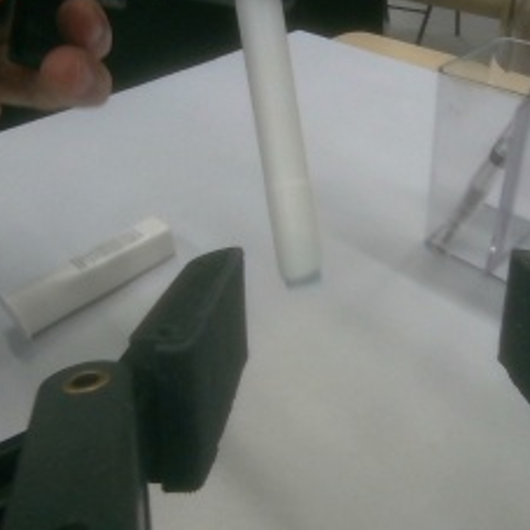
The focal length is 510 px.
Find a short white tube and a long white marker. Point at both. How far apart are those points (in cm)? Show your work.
Short white tube: pixel (85, 274), depth ≈ 25.8 cm
Long white marker: pixel (279, 145), depth ≈ 13.7 cm
Gap in the image plane ≈ 11.7 cm
Depth gap = 25.8 - 13.7 = 12.1 cm
Distance = √(gap in the image plane² + depth gap²) = √(11.7² + 12.1²) = 16.8 cm
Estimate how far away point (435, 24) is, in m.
2.496
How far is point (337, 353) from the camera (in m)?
0.237
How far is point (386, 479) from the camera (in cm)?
19.1
